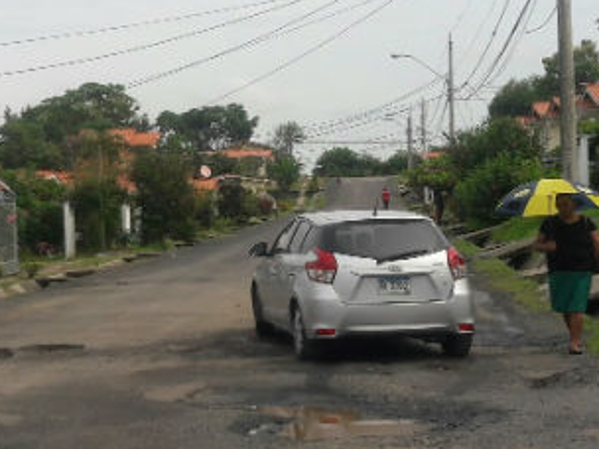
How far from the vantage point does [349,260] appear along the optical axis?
12.2m

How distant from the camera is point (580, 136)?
120 ft

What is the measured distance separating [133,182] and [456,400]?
128 ft

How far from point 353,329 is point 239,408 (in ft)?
8.59

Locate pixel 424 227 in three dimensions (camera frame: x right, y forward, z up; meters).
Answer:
(1.30, 12.70, -0.03)

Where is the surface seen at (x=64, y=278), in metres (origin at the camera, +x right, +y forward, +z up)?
(-6.08, 30.61, -1.41)

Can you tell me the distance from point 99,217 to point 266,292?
95.1 ft

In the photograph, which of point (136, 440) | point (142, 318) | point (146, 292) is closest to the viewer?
point (136, 440)

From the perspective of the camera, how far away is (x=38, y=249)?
41984 millimetres

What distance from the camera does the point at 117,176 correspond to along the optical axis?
44.0m

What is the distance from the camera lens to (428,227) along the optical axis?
12.7 meters

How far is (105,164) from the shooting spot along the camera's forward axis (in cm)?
4314

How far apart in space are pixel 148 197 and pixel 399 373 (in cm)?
3760

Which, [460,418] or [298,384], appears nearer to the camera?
[460,418]

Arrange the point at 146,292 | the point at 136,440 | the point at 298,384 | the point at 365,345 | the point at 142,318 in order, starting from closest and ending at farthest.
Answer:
the point at 136,440
the point at 298,384
the point at 365,345
the point at 142,318
the point at 146,292

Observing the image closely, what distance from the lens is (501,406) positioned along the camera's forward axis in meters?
9.42

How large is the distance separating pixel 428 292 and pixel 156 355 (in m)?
3.15

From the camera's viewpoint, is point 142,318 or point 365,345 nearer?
point 365,345

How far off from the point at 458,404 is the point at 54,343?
6807 millimetres

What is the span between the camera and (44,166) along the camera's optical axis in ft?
230

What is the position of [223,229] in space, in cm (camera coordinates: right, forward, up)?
(-430, 6780, -28)

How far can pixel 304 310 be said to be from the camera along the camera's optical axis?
40.4 feet

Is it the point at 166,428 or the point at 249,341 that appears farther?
the point at 249,341
